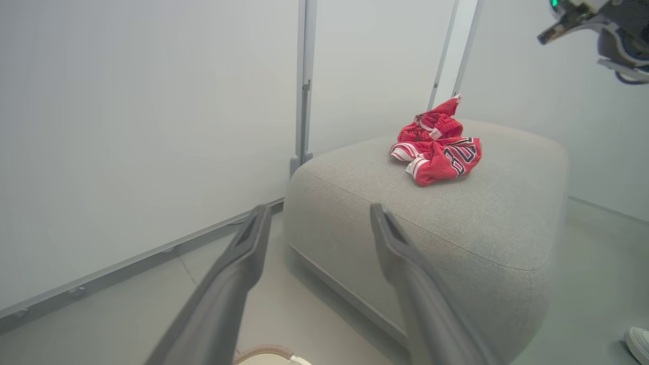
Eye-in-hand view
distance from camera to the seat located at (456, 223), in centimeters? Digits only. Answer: 38.0
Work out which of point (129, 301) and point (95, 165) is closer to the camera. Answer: point (95, 165)
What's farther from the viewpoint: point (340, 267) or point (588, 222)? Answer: point (588, 222)
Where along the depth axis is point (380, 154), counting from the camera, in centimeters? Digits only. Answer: 58.6
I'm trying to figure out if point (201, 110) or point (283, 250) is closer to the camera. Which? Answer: point (201, 110)
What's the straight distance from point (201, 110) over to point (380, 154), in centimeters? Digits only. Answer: 44.0
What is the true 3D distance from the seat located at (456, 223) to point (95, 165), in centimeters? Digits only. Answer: 67.4
